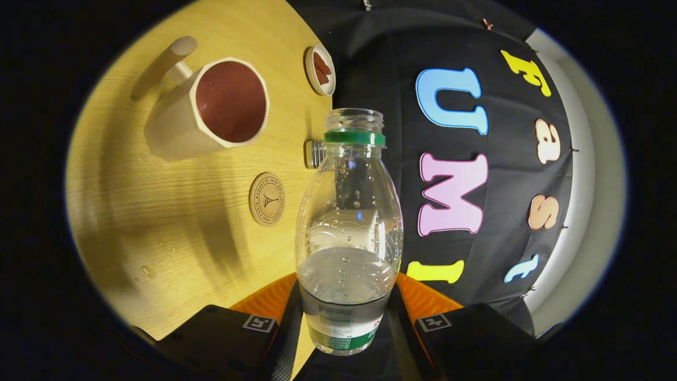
the round cork coaster located at (267, 199) distance from the black booth wall located at (495, 167): 77.7 centimeters
lens-to-round cork coaster located at (267, 199) distance: 31.0 centimeters
the black booth wall located at (495, 167) z distance from camera: 56.1 centimeters
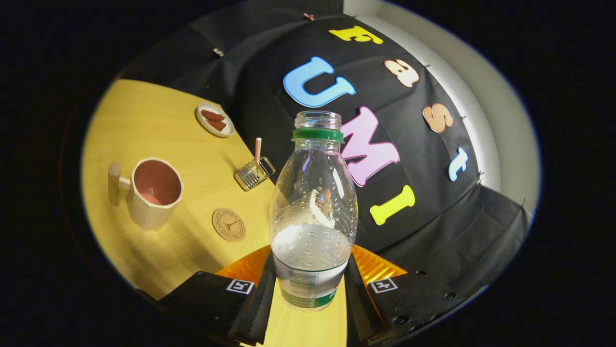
the coaster located at (229, 224) distance from the surface at (253, 137): 54.6 centimeters
lens-to-coaster located at (229, 224) distance: 30.8 centimeters
the surface at (253, 137) z distance from camera: 71.2 centimeters
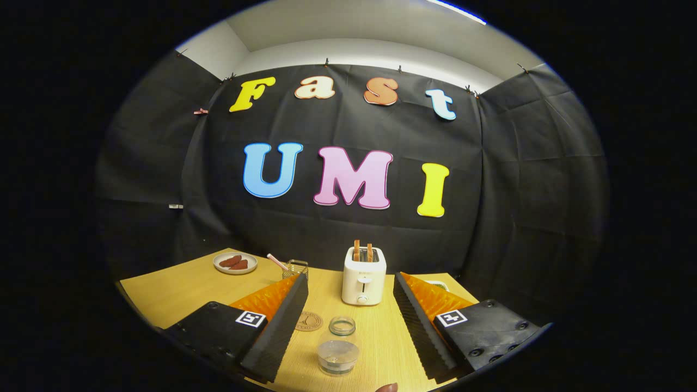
the surface at (444, 150) distance from the white toaster located at (364, 282): 78.6 centimeters
lens-to-white toaster located at (364, 282) distance: 41.6 centimeters
the surface at (492, 237) z distance from camera: 70.6 centimeters
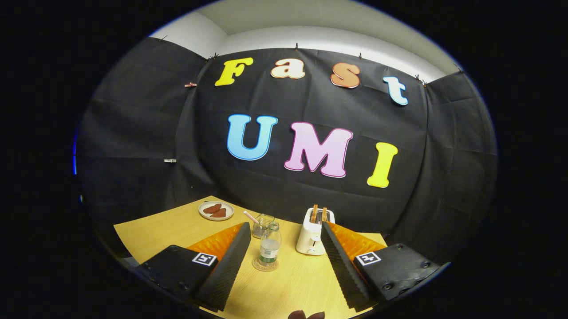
the white toaster located at (313, 232) distance from the small plate located at (215, 210): 52.5 centimeters
lens-to-round coaster located at (265, 265) distance: 34.9 centimeters
the small plate located at (215, 210) z distance from camera: 67.1 centimeters
